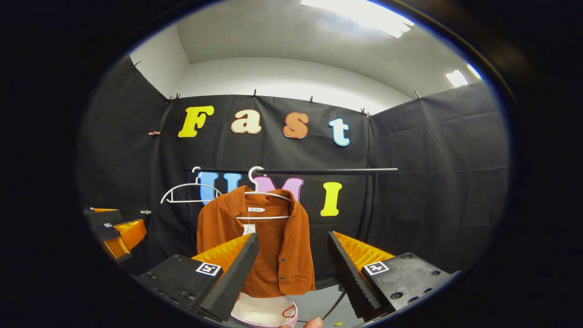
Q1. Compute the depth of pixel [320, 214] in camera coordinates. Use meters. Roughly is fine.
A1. 1.04 meters

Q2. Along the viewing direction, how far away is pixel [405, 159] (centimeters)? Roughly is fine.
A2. 93 centimeters

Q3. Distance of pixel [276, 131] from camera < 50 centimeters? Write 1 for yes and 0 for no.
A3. 0

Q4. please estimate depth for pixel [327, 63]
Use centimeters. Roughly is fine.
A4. 177 centimeters

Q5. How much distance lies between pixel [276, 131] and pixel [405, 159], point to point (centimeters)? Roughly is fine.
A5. 108 centimeters

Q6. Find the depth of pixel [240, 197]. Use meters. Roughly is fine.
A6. 0.42 meters

